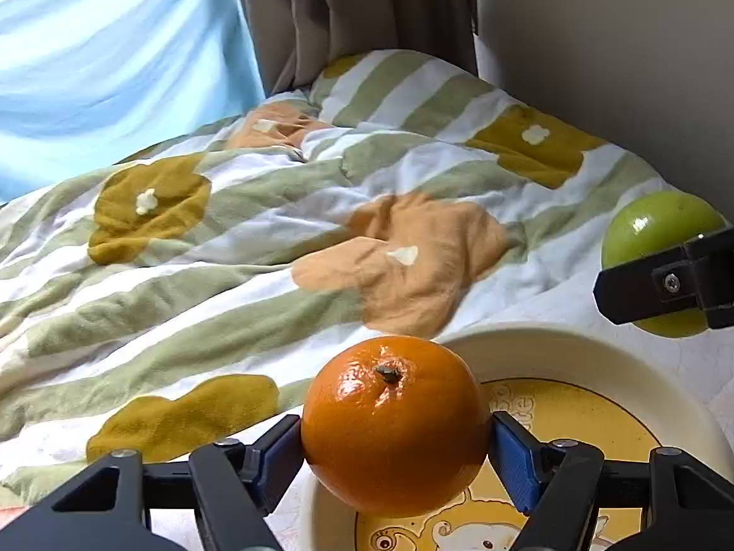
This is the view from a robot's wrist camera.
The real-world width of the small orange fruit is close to 0.053 m.
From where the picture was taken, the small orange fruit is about 0.121 m away.
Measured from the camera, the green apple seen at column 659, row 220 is 0.135 m away.
